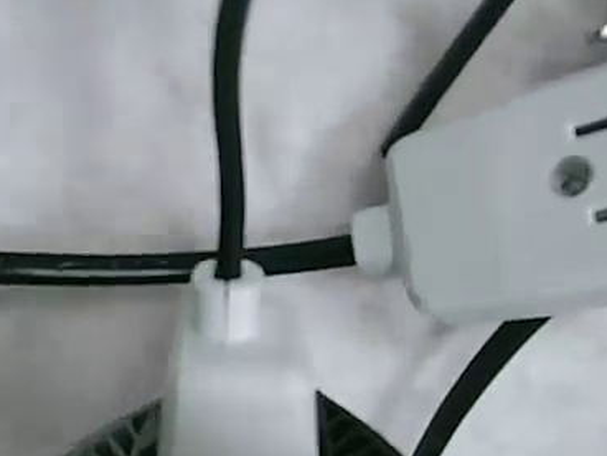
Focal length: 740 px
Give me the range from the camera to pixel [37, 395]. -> 0.142 metres
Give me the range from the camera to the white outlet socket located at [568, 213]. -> 0.112 metres
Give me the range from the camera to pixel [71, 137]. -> 0.128 metres
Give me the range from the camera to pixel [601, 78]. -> 0.112 metres
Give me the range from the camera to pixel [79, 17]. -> 0.122 metres
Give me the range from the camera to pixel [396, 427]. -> 0.151 metres
